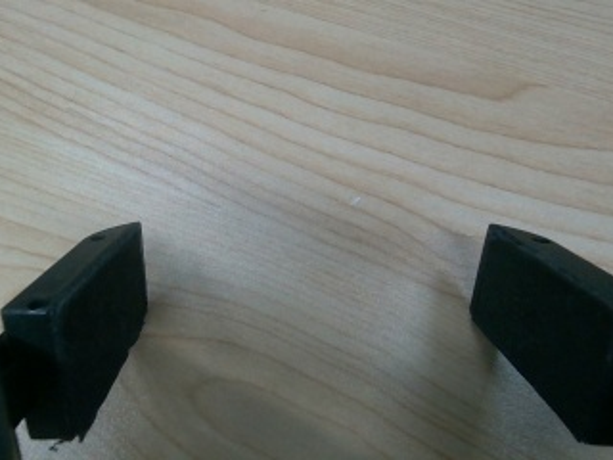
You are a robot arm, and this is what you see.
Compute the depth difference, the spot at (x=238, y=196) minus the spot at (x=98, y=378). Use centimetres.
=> Approximately 4.9 centimeters.
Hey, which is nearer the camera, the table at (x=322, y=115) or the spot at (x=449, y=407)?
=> The spot at (x=449, y=407).
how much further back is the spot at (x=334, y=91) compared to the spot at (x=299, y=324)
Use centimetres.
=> Approximately 3.7 centimeters.
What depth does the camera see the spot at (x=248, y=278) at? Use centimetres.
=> Approximately 10.7 centimeters.
